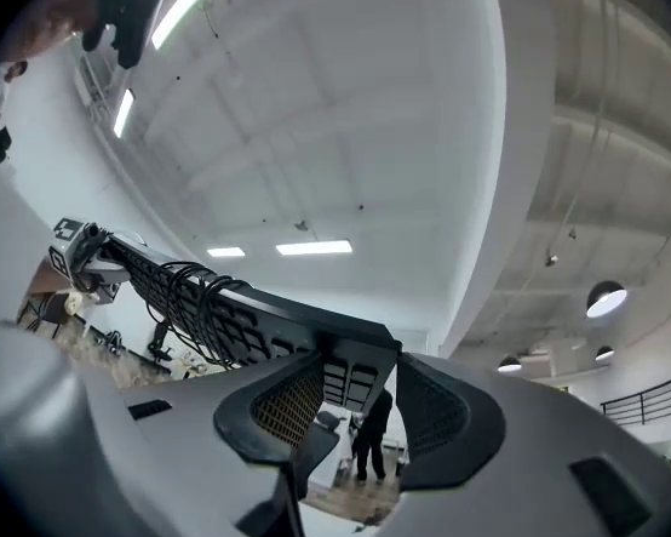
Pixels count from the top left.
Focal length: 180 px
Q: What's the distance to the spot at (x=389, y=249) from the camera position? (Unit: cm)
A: The spot at (x=389, y=249) sits 300.7 cm from the camera.
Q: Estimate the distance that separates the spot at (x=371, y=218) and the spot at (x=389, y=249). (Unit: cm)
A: Measured in 3D, the distance from the spot at (x=371, y=218) to the spot at (x=389, y=249) is 63.5 cm.
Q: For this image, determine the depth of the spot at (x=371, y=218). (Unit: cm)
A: The spot at (x=371, y=218) lies at roughly 274.0 cm from the camera.
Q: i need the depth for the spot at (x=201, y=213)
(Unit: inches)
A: The range from the camera to the spot at (x=201, y=213) is 156.0 in.
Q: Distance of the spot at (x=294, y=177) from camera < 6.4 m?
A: Yes.
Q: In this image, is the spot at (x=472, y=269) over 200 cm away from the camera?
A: No.
